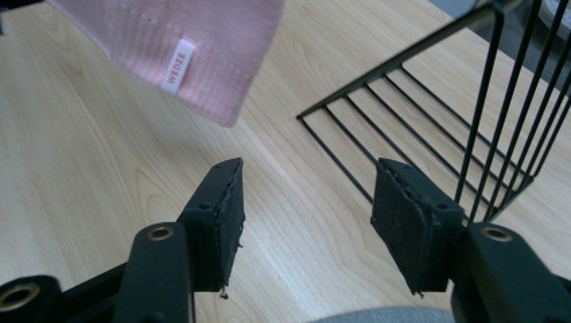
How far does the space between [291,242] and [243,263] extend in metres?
0.04

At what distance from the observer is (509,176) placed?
0.968 feet

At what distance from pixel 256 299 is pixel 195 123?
6.85 inches

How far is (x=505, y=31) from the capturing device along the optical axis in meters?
1.42

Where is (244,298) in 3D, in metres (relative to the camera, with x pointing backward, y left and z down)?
(-0.219, 0.030, 0.103)

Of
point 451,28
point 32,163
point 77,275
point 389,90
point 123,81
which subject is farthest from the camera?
point 389,90

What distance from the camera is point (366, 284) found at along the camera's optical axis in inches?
9.14

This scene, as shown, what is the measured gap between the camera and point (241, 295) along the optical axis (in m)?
0.22

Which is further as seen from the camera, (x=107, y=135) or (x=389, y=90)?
(x=389, y=90)

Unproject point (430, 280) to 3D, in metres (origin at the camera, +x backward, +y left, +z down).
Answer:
(-0.073, -0.036, 0.030)

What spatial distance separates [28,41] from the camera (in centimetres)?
32.7

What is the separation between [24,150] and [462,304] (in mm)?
340

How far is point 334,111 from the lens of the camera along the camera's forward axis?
0.32 metres

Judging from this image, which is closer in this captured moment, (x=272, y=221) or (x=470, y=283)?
(x=470, y=283)

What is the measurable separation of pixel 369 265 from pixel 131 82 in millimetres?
298

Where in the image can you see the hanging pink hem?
(202,74)

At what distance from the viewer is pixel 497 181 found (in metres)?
0.27

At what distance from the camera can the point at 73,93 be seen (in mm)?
297
